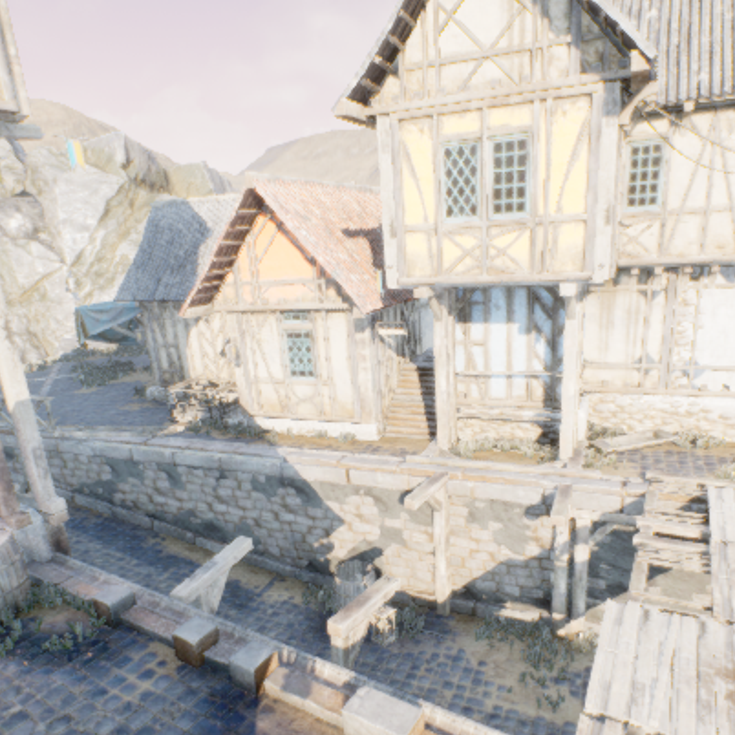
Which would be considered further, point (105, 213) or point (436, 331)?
point (105, 213)

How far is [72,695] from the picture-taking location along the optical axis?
668 centimetres

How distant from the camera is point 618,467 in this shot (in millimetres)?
12082

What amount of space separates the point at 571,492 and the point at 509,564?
227 cm

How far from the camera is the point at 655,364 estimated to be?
13.5 m

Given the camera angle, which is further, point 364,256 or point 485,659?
point 364,256

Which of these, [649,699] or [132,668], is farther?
[132,668]

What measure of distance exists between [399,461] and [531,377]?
353 cm

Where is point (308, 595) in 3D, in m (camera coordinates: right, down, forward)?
(-1.42, 5.53, 13.64)

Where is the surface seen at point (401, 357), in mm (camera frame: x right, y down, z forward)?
(963, -206, 16374)

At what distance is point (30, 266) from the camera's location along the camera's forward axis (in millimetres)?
38290

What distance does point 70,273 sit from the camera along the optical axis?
38.4 meters

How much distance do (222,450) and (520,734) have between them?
9.06m

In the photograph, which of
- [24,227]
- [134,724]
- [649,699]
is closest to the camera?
[649,699]

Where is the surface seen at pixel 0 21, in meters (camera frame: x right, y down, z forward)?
(-5.15, -4.81, 9.00)

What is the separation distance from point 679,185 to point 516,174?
13.6 feet

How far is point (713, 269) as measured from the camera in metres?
12.3

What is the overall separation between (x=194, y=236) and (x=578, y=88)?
13589 millimetres

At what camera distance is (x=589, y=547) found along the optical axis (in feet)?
37.0

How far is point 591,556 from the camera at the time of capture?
11.3m

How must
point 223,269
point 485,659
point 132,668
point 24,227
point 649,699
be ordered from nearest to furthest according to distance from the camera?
point 649,699, point 132,668, point 485,659, point 223,269, point 24,227

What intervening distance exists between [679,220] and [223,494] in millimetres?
12112

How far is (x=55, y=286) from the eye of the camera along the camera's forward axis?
38.2 meters
